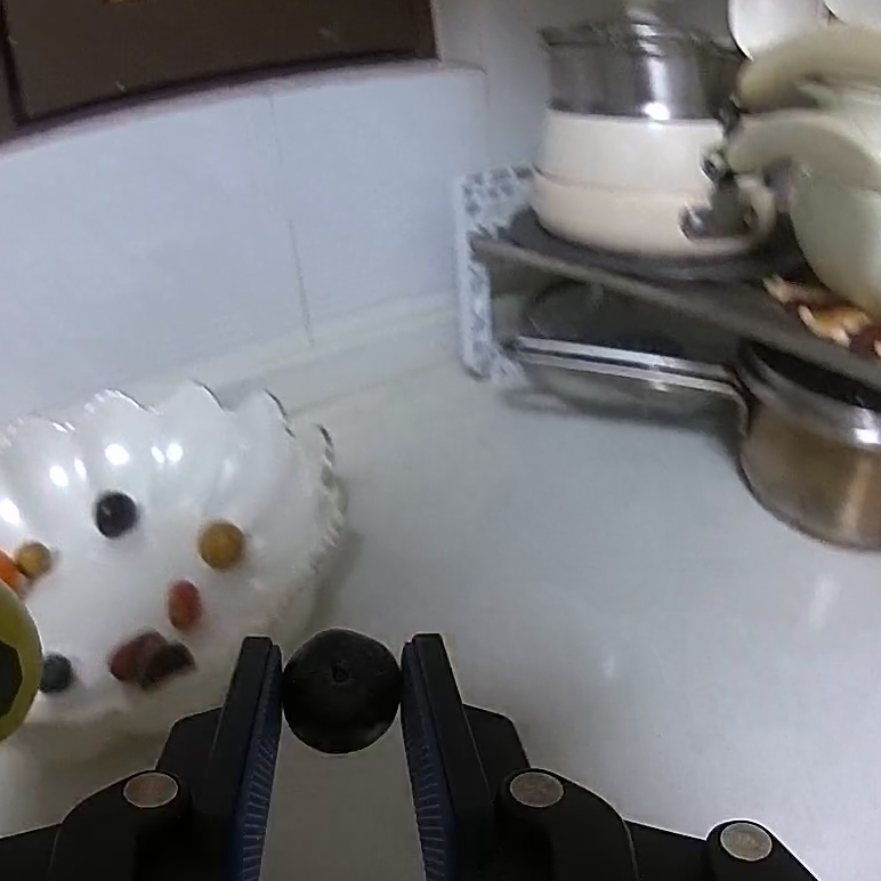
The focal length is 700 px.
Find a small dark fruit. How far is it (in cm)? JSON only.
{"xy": [345, 683], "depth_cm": 11.7}
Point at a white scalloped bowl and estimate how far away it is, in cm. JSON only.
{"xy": [193, 461], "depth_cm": 45.1}
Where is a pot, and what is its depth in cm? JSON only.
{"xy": [840, 461], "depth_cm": 31.5}
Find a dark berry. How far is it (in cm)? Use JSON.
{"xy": [116, 512], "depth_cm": 42.9}
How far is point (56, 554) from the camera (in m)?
0.426
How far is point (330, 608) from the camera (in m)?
0.371
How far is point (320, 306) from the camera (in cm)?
54.6
